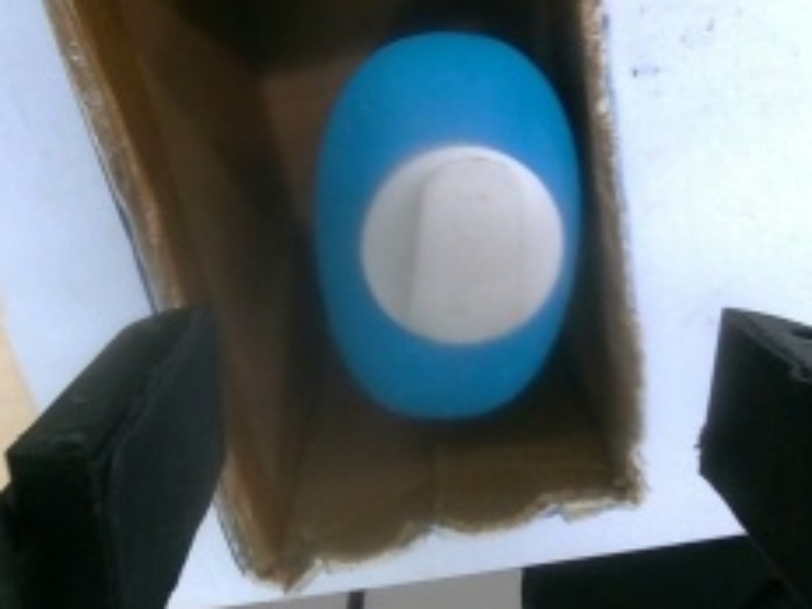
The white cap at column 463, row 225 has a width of three centimetres.
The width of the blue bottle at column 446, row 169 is five centimetres.
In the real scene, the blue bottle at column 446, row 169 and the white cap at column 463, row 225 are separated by one centimetre, point to point.
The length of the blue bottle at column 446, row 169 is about seven centimetres.
